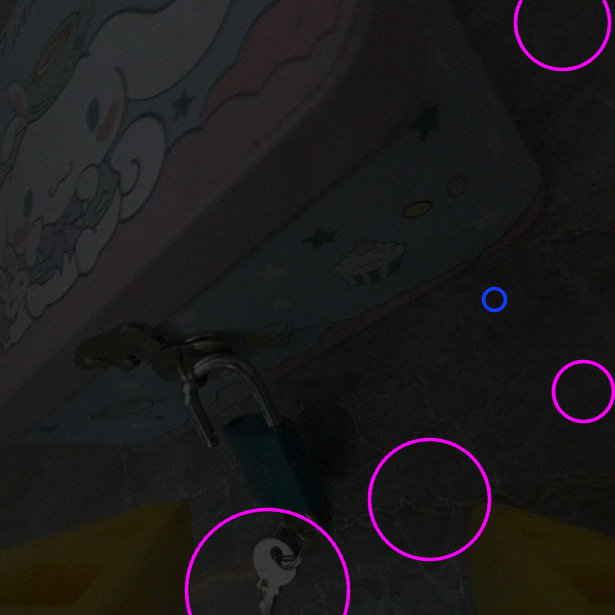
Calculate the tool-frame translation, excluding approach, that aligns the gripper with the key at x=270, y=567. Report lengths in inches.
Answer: 0.7 inches to the left, 2.4 inches down
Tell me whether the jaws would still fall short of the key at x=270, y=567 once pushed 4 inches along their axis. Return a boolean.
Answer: false
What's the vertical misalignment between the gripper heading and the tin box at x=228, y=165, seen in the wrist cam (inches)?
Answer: 2.3 inches up
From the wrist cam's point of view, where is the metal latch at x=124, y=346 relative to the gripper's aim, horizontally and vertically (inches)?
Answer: 1.8 inches to the left, 0.7 inches up
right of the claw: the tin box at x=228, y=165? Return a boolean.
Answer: false
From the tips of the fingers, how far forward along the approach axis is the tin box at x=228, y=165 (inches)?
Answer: 0.6 inches
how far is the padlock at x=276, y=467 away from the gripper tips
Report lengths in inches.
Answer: 1.8 inches
